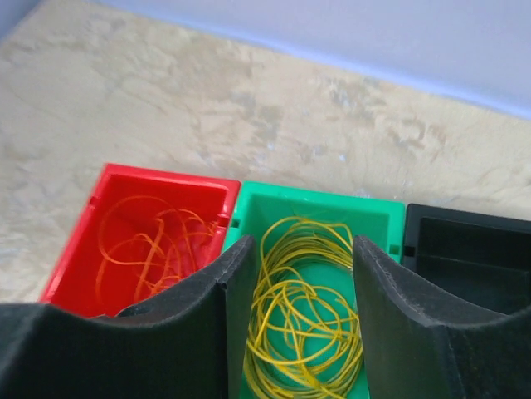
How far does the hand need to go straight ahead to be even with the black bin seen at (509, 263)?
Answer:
Roughly 2.4 in ahead of the tips.
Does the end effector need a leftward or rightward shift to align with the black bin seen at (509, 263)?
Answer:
The answer is right.
